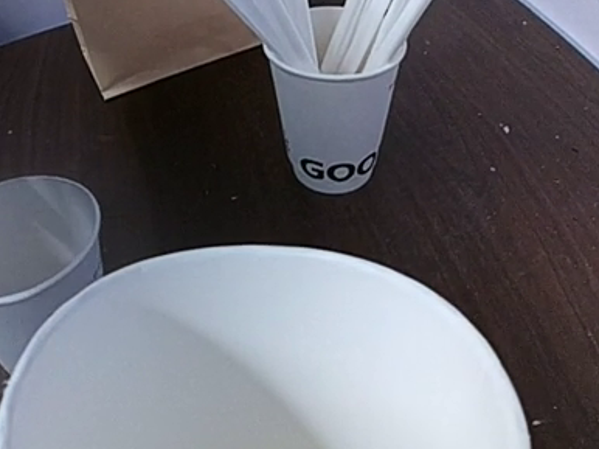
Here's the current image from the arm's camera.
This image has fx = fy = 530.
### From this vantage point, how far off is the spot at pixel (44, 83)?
494 millimeters

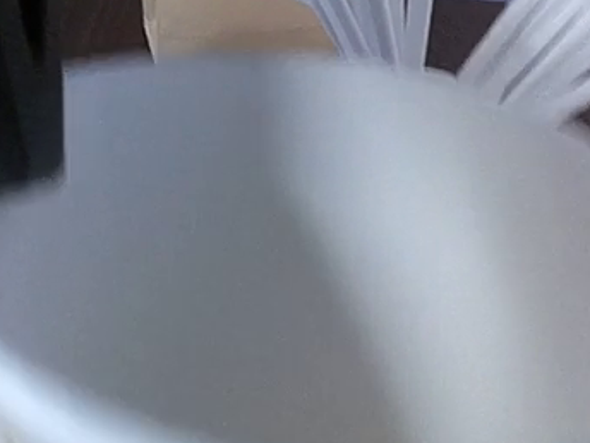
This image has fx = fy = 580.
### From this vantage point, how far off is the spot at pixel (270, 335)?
104 millimeters

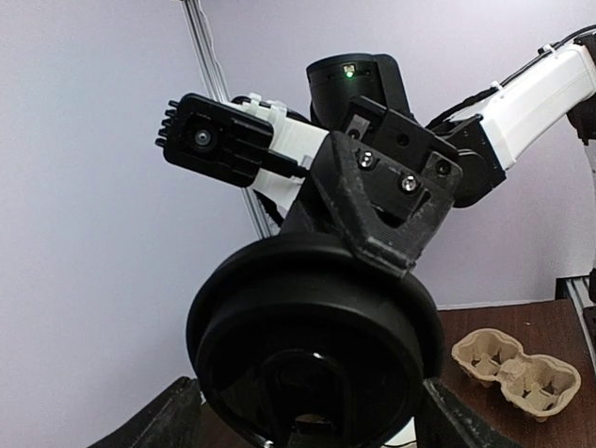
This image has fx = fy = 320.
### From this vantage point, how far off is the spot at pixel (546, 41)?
410 millimeters

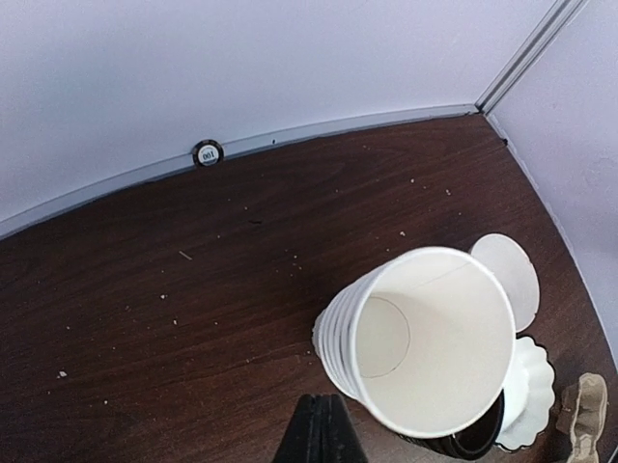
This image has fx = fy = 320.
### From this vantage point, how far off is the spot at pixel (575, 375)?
371 millimeters

